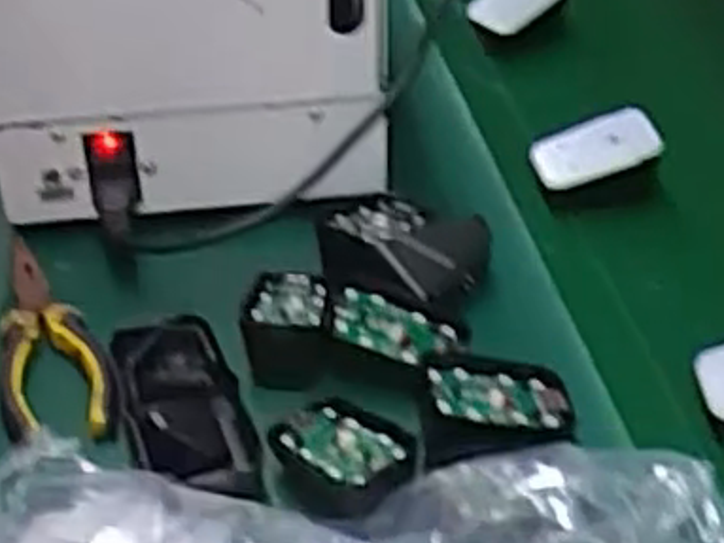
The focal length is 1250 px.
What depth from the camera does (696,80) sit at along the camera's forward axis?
129.9 centimetres

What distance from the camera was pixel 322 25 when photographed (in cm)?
63.6

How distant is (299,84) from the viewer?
655 millimetres

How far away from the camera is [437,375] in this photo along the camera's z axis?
56.2 centimetres

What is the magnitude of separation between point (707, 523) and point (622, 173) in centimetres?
26.8

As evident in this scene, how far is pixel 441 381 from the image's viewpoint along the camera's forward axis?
560 millimetres

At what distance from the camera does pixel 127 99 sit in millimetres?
648

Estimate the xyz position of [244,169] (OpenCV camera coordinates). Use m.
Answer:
(-0.063, -0.055, 0.677)

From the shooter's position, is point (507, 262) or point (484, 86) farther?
point (484, 86)

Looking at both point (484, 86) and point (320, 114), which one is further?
point (484, 86)

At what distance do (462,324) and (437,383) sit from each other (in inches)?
2.38

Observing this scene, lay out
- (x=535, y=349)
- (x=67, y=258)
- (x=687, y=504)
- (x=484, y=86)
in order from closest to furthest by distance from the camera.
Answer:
1. (x=687, y=504)
2. (x=535, y=349)
3. (x=67, y=258)
4. (x=484, y=86)

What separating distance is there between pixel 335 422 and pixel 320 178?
174 mm

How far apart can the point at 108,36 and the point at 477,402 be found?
260 millimetres

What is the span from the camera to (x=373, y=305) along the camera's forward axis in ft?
1.966

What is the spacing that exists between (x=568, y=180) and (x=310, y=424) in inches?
9.57

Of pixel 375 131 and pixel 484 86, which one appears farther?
pixel 484 86

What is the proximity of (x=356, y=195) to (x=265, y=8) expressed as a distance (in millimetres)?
118

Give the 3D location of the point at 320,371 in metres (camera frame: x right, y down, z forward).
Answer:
(-0.020, 0.048, 0.601)

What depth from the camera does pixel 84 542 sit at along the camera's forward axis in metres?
0.486

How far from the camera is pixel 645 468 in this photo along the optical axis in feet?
1.694

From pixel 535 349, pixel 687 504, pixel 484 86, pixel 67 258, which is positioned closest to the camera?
pixel 687 504

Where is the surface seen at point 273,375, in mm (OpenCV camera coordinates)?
(-43, 50, 605)
